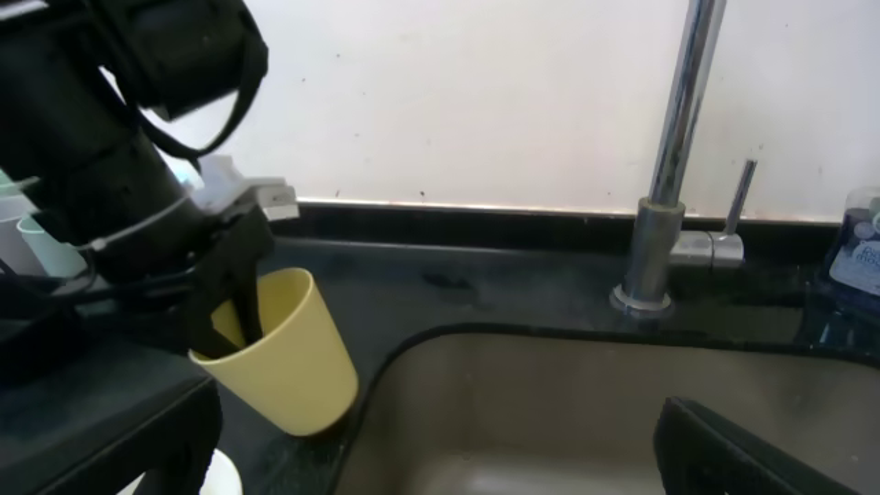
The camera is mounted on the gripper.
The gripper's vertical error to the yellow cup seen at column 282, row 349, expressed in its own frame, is 82 millimeters down.
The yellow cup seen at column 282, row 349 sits 164 millimeters from the gripper's fingertips.
